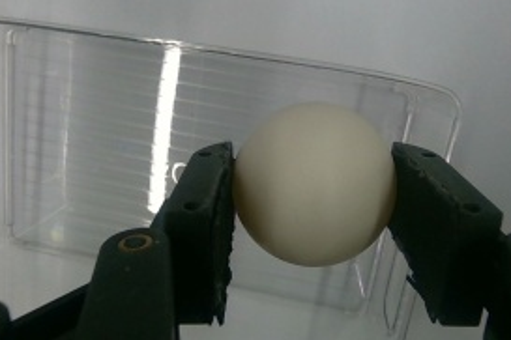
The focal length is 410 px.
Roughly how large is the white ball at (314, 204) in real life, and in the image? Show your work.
Actual size ≈ 3.6 cm
Opposite edges: (314, 103), (314, 266)
Size in the image = 266 - 103 = 163 px
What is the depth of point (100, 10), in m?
0.251
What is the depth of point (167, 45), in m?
0.250
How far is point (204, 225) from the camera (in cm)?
6.8
